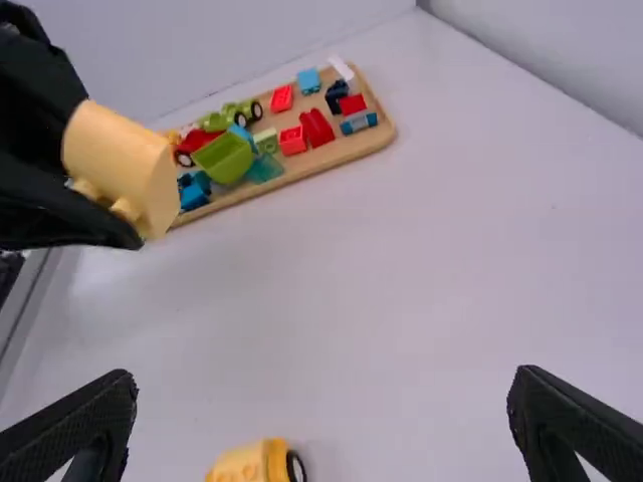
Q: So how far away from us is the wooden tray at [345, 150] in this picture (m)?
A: 0.491
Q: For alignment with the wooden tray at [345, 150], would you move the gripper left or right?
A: right
